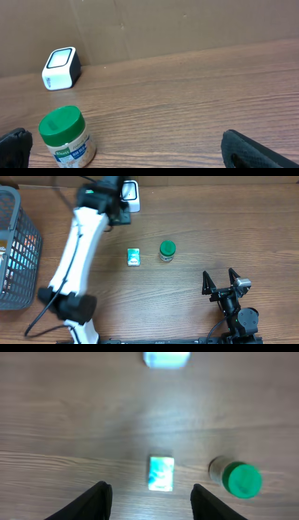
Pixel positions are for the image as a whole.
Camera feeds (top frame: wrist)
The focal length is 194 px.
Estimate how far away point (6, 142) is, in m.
0.08
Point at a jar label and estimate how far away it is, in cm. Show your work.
Position in the image: (73, 152)
Endpoints: (59, 165), (94, 143)
Apparent span = √((94 − 59)² + (165 − 143)²) = 41 px
Actual span ≈ 6.0 cm
Distance from the camera = focal length × actual span ÷ apparent span = 194 × 6.0 ÷ 41 = 28.4 cm
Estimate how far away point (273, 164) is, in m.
0.06
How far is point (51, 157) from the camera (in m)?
0.34
